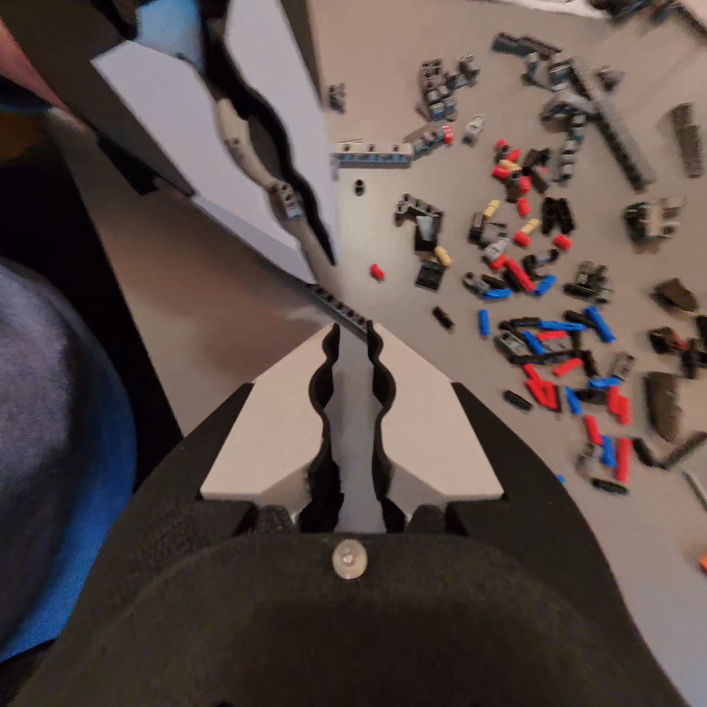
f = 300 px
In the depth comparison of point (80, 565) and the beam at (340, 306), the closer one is the beam at (340, 306).
